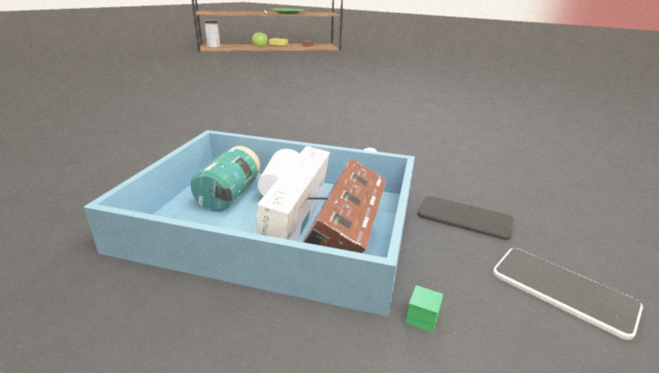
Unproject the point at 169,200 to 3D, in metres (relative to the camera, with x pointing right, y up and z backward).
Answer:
(-0.270, -0.023, -0.647)

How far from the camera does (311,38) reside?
2495 mm

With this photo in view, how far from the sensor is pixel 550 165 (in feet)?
2.704

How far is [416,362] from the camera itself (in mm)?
389

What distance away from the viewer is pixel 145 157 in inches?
31.77

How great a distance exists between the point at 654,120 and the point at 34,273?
1513 mm

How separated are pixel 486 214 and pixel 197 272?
0.455 meters

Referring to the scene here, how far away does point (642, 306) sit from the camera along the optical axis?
1.498 ft

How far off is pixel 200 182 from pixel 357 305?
12.34 inches

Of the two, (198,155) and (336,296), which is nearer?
(336,296)

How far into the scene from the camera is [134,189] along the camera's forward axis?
56.2 cm

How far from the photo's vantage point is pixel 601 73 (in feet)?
5.683

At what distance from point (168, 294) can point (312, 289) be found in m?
0.176

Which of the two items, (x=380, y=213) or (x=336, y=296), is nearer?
(x=336, y=296)

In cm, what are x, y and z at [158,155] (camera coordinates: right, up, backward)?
(-36.7, 6.7, -81.9)

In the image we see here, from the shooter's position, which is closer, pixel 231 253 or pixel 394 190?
pixel 231 253

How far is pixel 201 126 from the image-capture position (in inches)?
38.70
